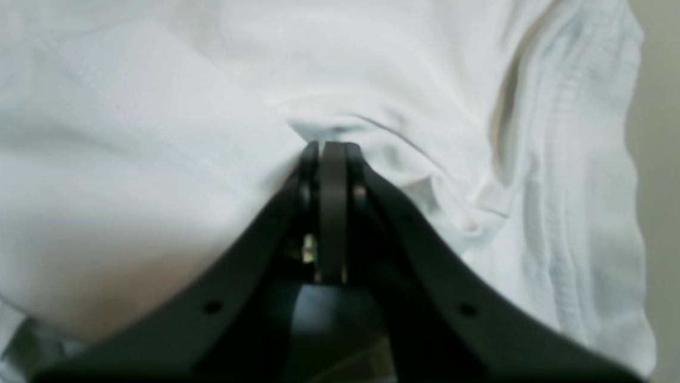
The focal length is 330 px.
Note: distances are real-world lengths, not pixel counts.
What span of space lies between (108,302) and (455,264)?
11.1 cm

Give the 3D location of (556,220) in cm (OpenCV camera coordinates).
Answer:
(8.7, 1.2, 13.1)

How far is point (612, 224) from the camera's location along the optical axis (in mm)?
132

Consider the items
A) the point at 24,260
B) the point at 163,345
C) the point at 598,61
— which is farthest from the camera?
the point at 598,61

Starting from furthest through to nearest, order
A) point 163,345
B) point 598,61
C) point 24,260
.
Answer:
point 598,61
point 24,260
point 163,345

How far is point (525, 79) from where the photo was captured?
0.438 ft

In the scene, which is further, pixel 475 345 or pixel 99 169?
pixel 99 169

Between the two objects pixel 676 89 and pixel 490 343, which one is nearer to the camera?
pixel 490 343

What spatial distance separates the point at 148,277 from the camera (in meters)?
0.111

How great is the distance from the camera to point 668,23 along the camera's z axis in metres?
0.154

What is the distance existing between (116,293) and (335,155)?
8.7 cm

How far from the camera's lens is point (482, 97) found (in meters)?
0.135

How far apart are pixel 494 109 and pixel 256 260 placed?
0.377 feet

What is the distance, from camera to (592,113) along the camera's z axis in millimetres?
145

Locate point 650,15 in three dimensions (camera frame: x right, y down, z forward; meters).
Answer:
(0.148, -0.084, 0.154)

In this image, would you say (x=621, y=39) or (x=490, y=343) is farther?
(x=621, y=39)

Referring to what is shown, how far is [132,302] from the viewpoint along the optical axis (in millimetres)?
110

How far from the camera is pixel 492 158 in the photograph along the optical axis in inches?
5.26

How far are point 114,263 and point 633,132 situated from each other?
22.3cm

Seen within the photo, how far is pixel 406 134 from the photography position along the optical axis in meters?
0.126

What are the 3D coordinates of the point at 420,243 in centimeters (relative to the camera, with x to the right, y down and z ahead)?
(1.9, 1.2, 7.5)

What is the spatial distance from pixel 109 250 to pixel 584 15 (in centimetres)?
22.1

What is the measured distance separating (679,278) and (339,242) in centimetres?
16.3
